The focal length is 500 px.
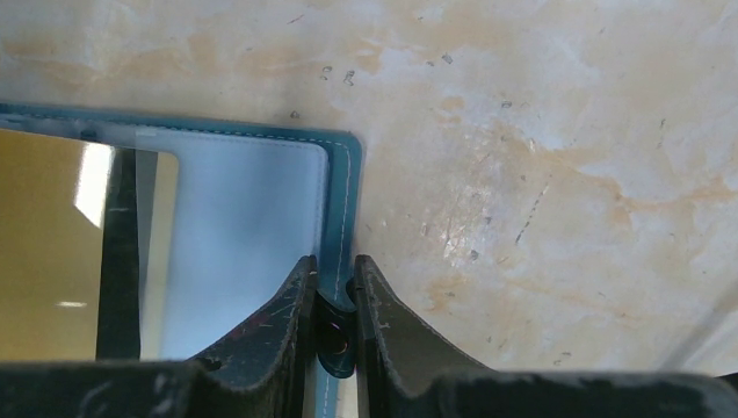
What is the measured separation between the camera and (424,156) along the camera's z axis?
0.496 feet

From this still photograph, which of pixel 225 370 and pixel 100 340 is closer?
pixel 225 370

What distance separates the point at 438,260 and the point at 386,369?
0.092 metres

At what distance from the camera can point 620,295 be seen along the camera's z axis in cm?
16.8

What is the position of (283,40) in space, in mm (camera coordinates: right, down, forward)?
(-24, -48, 140)

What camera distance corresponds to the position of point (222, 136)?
14.2 centimetres

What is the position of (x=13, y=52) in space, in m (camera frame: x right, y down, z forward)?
(-0.100, -0.044, 0.136)

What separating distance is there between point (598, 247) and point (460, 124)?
0.061 metres

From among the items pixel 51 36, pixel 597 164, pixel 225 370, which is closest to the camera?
pixel 225 370

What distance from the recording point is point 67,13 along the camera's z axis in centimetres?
13.4

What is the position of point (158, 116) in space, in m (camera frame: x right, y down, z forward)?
(-0.061, -0.027, 0.143)

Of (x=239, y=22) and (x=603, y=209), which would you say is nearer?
(x=239, y=22)

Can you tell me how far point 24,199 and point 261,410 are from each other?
0.121 m

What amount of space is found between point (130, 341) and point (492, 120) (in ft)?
0.420

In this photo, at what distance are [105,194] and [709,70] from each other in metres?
0.178

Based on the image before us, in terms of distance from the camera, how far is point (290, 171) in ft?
0.477

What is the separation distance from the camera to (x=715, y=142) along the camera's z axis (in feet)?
0.512

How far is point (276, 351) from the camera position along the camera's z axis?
79 millimetres

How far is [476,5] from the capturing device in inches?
5.54

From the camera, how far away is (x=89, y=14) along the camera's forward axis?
13.4 cm

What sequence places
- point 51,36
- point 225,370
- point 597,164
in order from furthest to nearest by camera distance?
point 597,164, point 51,36, point 225,370

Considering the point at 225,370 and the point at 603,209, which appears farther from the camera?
the point at 603,209

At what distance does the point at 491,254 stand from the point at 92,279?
0.393 ft
